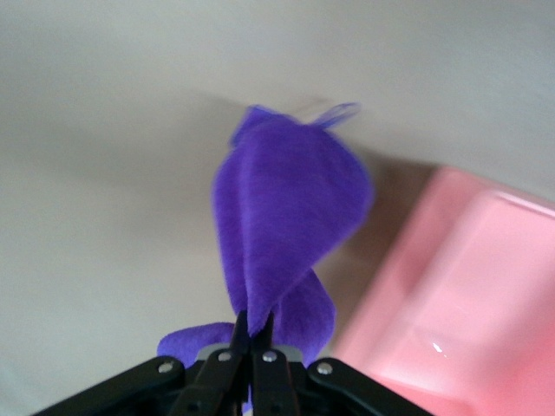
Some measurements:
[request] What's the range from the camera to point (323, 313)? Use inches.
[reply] I'd estimate 6.9 in.
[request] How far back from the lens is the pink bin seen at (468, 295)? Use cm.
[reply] The pink bin seen at (468, 295) sits about 40.2 cm away.
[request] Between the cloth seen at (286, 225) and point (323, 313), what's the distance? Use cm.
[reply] My estimate is 5.0 cm.
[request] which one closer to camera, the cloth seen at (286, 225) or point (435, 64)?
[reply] The cloth seen at (286, 225) is nearer.
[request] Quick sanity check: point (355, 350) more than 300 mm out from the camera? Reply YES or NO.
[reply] YES.
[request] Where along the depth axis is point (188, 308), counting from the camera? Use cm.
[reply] Maybe 44.1 cm.
